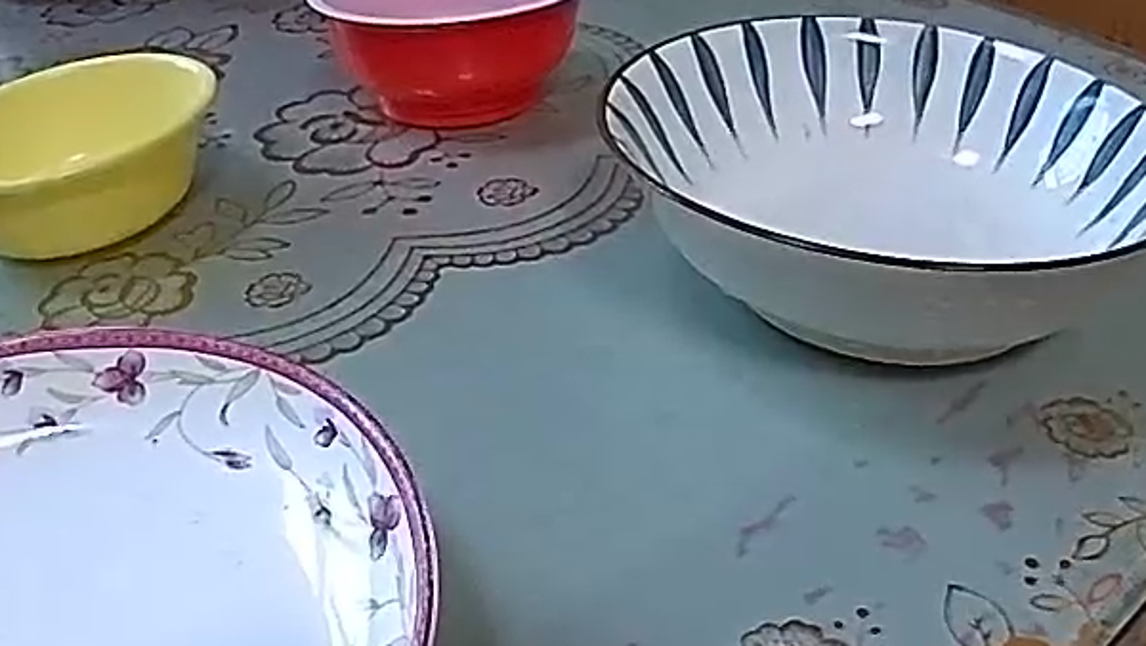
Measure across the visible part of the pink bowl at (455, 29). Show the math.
Actual size: about 9.3 cm
Edge pixels: (331, 33), (572, 33)
Size in pixels = 572 - 331 = 241 px
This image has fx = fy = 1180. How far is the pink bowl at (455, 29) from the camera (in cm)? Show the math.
Distance from the camera = focal length * actual size / size in pixels = 1180 * 9.3 / 241 = 45.5 cm
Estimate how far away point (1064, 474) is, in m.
0.283
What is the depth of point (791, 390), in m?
0.315
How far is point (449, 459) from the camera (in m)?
0.301
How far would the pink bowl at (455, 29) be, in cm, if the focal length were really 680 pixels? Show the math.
Distance from the camera = focal length * actual size / size in pixels = 680 * 9.3 / 241 = 26.2 cm
